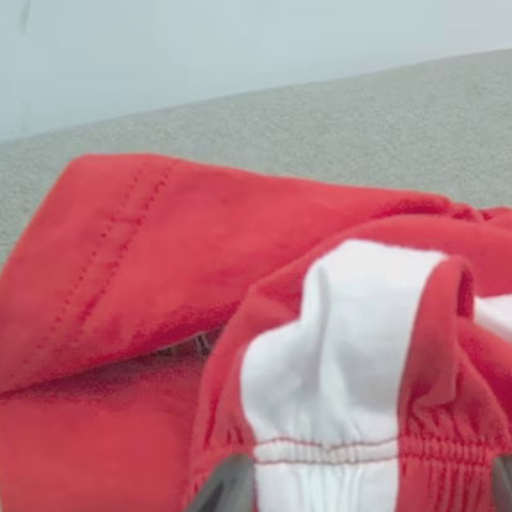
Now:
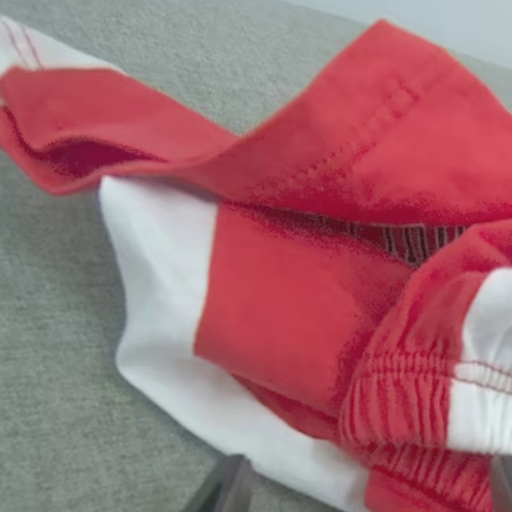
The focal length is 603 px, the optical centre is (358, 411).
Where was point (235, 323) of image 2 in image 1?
[41, 497]
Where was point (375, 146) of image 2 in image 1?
[104, 292]
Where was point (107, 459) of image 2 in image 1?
out of view
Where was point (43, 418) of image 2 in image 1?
out of view
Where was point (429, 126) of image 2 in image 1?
[163, 248]
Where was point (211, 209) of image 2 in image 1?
out of view
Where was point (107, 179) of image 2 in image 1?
out of view
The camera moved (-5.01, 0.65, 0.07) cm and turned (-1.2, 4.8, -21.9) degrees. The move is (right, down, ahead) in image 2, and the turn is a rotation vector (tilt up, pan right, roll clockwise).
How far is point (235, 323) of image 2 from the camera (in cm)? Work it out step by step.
Match in image 1: (41, 497)
Lens distortion: small
With the camera's turn undone = (41, 497) rotated by (1.2, -4.8, 21.9) degrees = (-33, 348)
Disparity in x = -33 − 235 = -268 px
Pixels from centre = -33 − 358 = -391 px
Depth = (focal length × move right − pixels from centre × move ahead) ÷ disparity = (603 × (-5.01) − (-391) × 0.07) ÷ (-268) = (-3021.03 − (-27.37)) ÷ (-268) = -2993.66 ÷ (-268) = 11.2 cm
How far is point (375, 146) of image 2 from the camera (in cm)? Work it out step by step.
Match in image 1: (104, 292)
Lens distortion: small
With the camera's turn undone = (104, 292) rotated by (1.2, -4.8, 21.9) degrees = (111, 175)
Disparity in x = 111 − 375 = -264 px
Pixels from centre = 111 − 358 = -247 px
Depth = (focal length × move right − pixels from centre × move ahead) ÷ disparity = (603 × (-5.01) − (-247) × 0.07) ÷ (-264) = (-3021.03 − (-17.29)) ÷ (-264) = -3003.74 ÷ (-264) = 11.4 cm
